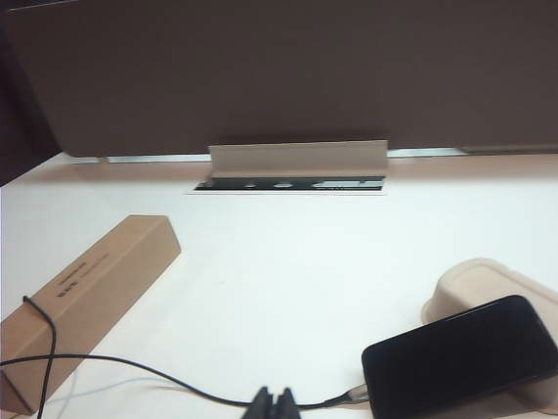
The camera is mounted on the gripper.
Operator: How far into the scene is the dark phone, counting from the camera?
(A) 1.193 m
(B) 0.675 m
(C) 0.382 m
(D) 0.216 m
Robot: (C)
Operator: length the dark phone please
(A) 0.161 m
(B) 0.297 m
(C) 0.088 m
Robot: (A)
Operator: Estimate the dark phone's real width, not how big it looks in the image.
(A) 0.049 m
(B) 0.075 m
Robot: (B)
